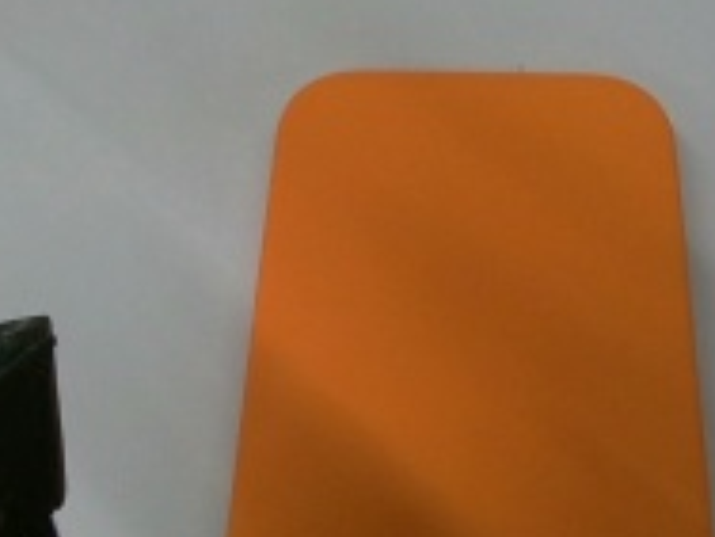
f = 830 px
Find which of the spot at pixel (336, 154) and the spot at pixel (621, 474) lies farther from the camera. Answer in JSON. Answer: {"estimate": "spot at pixel (336, 154)"}
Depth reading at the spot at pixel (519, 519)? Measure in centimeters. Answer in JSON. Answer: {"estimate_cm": 12.9}
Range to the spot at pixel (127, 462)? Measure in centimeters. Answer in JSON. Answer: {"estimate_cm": 14.6}
